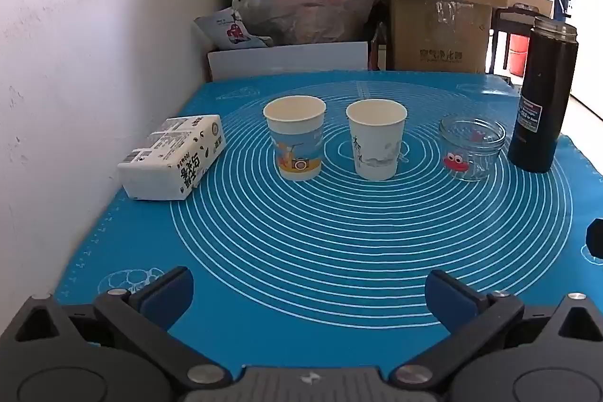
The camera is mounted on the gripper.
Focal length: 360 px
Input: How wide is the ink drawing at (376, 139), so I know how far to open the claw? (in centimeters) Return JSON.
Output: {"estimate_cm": 5.4}
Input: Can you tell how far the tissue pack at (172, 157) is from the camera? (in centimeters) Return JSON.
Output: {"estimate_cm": 36.5}
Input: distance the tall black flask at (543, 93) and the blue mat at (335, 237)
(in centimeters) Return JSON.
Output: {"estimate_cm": 29.4}
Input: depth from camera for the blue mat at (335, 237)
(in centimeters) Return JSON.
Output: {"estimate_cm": 33.3}
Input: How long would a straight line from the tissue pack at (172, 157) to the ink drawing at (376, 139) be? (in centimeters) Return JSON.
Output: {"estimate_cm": 22.1}
